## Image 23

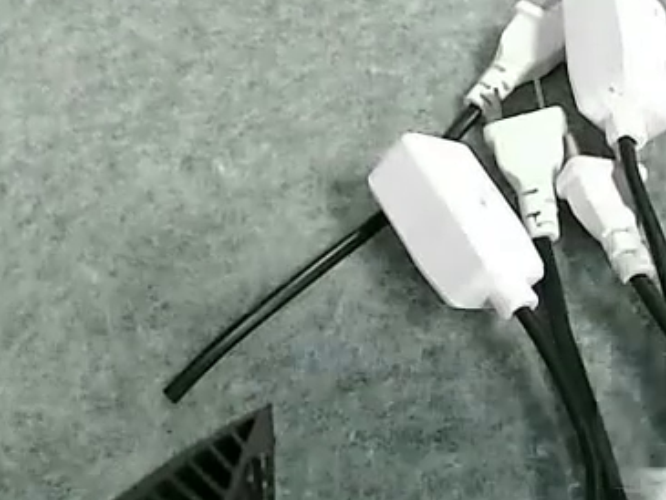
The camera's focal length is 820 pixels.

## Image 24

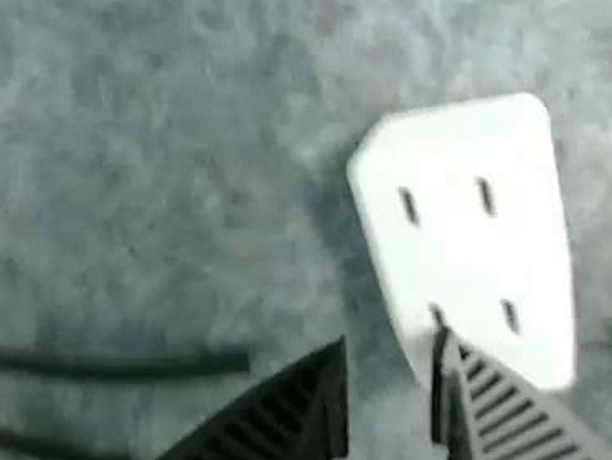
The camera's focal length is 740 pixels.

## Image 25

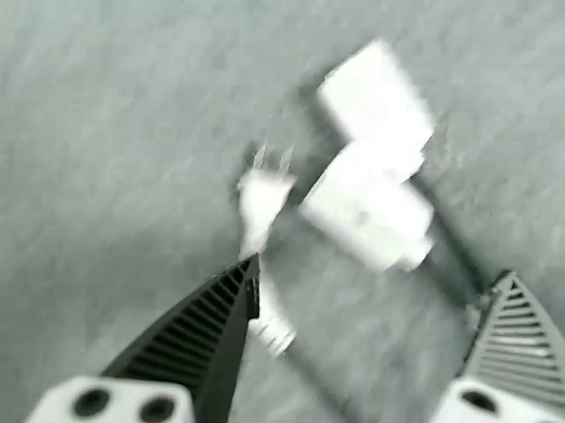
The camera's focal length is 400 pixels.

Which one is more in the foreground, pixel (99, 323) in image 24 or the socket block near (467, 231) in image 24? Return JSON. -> {"estimate": "socket block near (467, 231) in image 24"}
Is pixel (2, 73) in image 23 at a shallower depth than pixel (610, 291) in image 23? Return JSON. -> {"estimate": false}
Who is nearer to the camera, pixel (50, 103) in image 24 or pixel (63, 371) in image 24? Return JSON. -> {"estimate": "pixel (50, 103) in image 24"}
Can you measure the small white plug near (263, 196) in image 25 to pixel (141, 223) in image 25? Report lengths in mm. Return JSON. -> {"estimate_mm": 67}
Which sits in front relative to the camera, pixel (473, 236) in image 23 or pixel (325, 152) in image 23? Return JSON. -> {"estimate": "pixel (473, 236) in image 23"}
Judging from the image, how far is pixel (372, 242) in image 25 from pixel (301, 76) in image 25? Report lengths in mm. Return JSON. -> {"estimate_mm": 88}
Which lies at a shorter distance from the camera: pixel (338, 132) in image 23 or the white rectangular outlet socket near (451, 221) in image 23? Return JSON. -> {"estimate": "white rectangular outlet socket near (451, 221) in image 23"}
